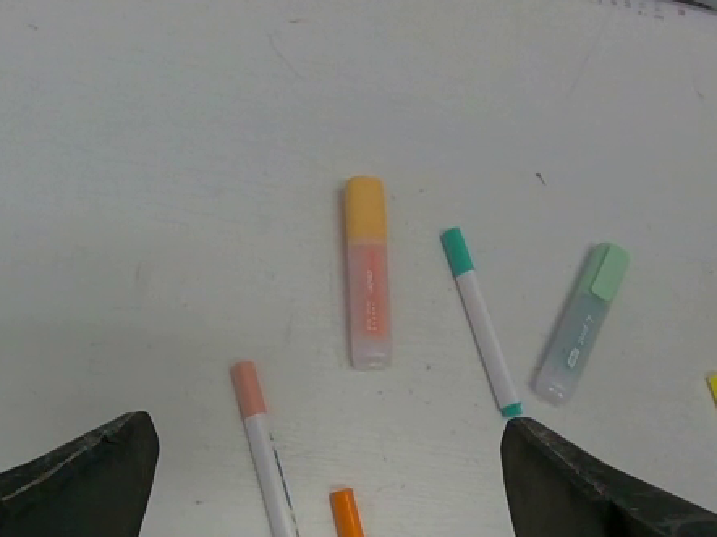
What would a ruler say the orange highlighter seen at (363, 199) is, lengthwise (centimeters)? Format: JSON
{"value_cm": 11.8}
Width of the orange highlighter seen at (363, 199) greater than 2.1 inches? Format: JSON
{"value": false}
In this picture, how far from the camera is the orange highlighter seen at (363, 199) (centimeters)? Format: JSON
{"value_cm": 38.1}
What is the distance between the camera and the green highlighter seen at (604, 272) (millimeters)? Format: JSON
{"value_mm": 406}
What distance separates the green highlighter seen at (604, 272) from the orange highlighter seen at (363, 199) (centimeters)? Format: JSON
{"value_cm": 16.2}
